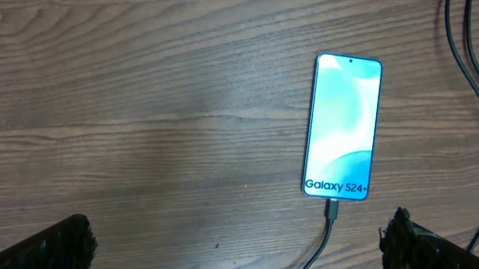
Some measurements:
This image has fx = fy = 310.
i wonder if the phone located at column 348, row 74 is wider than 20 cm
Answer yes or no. no
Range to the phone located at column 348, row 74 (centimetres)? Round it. approx. 34 cm
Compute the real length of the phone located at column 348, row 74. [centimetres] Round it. approx. 16 cm
